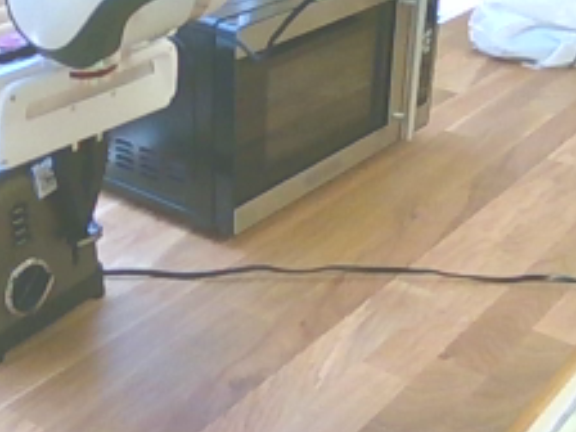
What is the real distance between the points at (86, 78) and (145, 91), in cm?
8.5
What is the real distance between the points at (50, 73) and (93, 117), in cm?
6.9
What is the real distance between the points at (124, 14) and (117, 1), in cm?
1.0
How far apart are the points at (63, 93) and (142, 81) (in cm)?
8.8
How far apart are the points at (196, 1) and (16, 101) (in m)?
0.17
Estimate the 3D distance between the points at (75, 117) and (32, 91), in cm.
5.8
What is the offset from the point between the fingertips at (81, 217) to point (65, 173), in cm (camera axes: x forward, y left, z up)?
-4.5, 0.9, 3.9
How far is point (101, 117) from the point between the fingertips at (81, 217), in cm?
11.2
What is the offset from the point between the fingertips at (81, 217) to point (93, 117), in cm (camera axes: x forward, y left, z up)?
-7.3, -1.9, 8.6
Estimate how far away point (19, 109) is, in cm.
83.3
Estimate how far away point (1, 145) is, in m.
0.84
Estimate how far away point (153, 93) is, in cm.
93.8
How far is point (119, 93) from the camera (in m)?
0.91
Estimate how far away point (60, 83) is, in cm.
85.2
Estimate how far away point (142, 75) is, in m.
0.92
